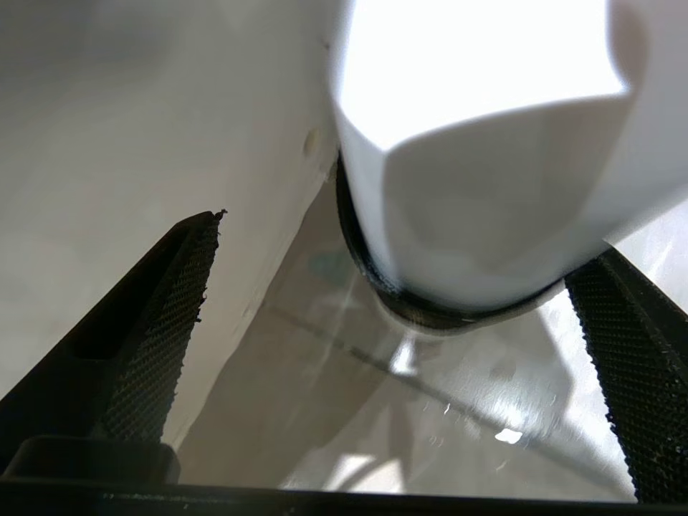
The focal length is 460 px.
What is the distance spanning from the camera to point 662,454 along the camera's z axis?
0.256 feet

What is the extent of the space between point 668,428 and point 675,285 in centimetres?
22.1

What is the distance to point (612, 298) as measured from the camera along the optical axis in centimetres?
9.3

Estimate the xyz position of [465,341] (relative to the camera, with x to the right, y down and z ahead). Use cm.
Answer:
(7.5, 5.2, 28.7)

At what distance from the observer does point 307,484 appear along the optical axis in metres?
0.28

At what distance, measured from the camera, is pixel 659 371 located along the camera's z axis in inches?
3.11

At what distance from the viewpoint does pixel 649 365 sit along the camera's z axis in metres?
0.08

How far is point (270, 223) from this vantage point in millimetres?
312

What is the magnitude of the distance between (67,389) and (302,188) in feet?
0.86

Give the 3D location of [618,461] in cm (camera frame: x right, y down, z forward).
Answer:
(15.5, 11.5, 25.8)

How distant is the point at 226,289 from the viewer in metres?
0.30

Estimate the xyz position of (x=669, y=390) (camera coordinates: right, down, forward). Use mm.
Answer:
(54, 22, 76)

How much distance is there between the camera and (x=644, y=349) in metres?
0.08

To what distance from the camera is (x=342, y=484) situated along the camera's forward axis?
0.28 metres
